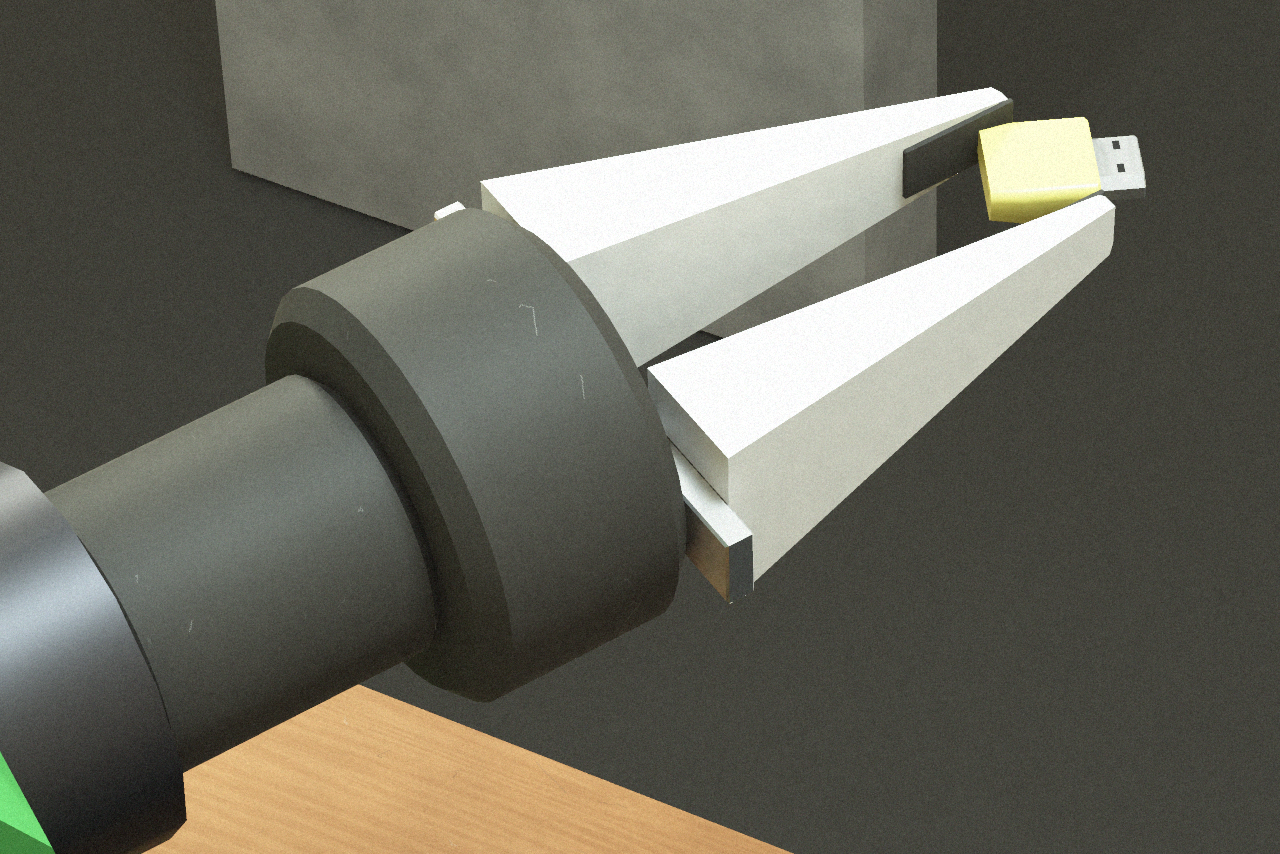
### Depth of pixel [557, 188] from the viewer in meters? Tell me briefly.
About 1.0m from the camera.

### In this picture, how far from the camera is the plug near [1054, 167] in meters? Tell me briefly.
1.0m.

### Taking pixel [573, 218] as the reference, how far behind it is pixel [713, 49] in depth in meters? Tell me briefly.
Approximately 1.3m.

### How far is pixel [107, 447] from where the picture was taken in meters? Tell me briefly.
I'd estimate 2.3m.

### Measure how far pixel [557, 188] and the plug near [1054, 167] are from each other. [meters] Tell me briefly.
approx 0.1m

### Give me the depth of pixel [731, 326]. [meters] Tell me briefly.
It's 2.4m away.

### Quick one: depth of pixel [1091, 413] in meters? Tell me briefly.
Pixel [1091, 413] sits about 2.3m away.

